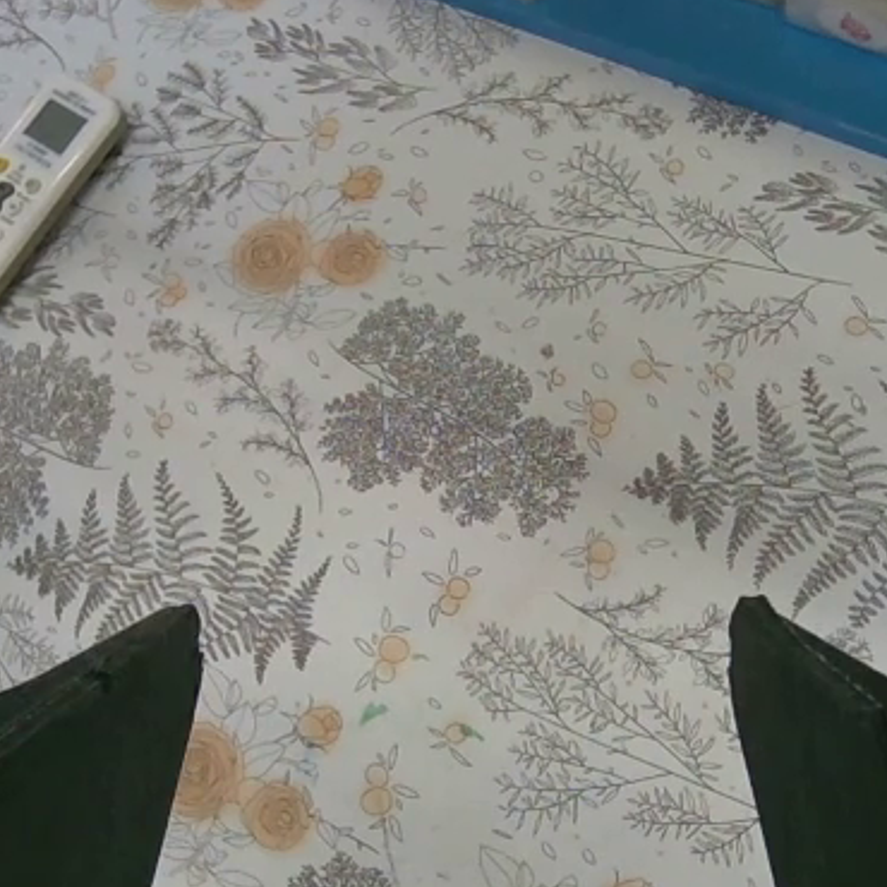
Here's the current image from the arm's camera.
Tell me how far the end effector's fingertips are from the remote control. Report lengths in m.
0.420 metres
